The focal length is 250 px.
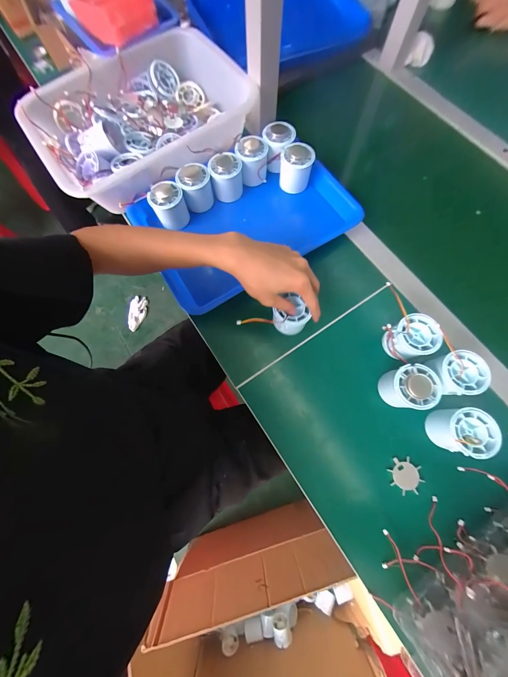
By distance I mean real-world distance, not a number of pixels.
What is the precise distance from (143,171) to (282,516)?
1.033 metres

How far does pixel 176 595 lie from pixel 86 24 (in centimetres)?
121.0

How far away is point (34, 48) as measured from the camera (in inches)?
21.57

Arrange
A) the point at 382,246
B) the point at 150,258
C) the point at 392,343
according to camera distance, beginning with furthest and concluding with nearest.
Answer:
the point at 382,246
the point at 392,343
the point at 150,258

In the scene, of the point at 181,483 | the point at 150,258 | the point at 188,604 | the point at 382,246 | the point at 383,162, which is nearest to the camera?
the point at 150,258

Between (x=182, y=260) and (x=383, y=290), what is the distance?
12.23 inches

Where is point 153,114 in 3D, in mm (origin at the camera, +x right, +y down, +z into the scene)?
(-179, -397, 437)

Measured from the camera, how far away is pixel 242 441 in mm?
436

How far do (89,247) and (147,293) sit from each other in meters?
0.945

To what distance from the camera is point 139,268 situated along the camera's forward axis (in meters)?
0.321

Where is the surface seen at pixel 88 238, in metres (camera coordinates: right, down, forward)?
(-0.203, -0.123, 0.301)

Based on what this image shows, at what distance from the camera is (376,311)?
41.4cm

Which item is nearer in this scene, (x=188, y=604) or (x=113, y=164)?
(x=113, y=164)

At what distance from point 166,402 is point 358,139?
82.5cm

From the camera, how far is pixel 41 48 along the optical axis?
0.543 metres

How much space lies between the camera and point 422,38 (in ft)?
1.660

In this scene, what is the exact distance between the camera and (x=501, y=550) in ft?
0.885

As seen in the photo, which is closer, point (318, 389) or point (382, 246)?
point (382, 246)

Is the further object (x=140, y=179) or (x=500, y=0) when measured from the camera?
(x=500, y=0)

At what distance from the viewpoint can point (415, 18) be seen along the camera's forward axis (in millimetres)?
466

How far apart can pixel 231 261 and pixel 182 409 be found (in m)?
0.273

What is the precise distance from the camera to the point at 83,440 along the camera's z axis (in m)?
0.365

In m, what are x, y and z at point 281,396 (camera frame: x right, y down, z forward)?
(0.058, 0.122, 0.520)
